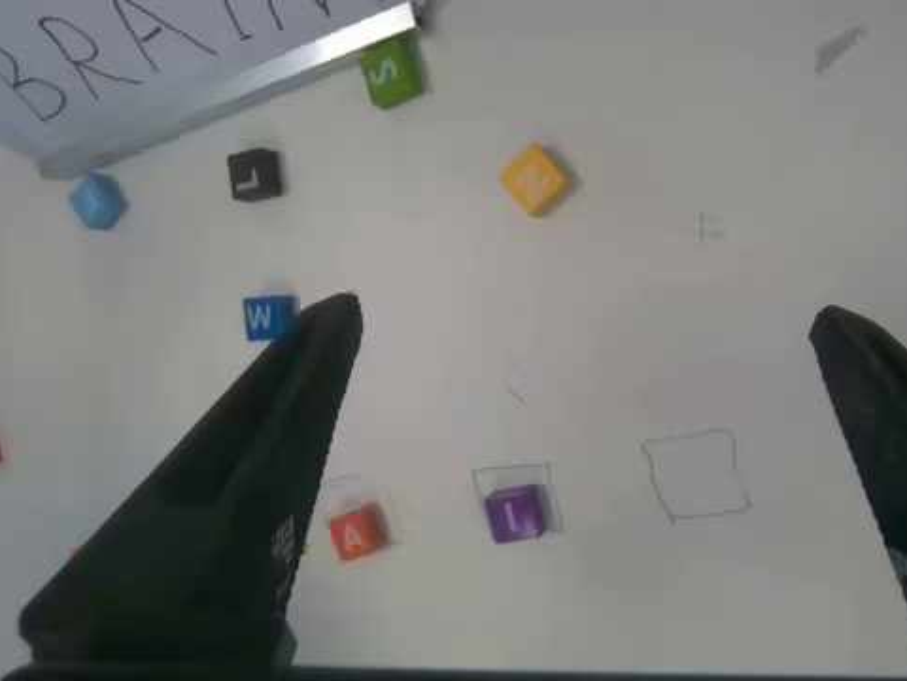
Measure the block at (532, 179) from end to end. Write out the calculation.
True size ≈ 3.3 cm
Opposite edges: (513, 160), (555, 202)
Size in pixels = √((555 − 513)² + (202 − 160)²) = 59 px
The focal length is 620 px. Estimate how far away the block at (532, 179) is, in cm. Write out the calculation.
Depth = focal length × true size / size in pixels = 620 × 3.3 / 59 = 34.7 cm
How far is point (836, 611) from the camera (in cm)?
33.2
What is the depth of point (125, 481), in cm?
49.1
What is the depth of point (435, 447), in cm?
39.8
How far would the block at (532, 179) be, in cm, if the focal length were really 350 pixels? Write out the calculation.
Depth = focal length × true size / size in pixels = 350 × 3.3 / 59 = 19.6 cm
